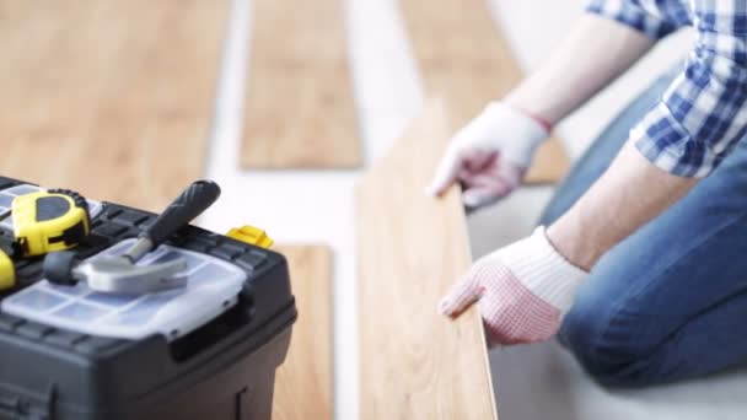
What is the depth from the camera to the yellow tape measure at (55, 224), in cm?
151.5
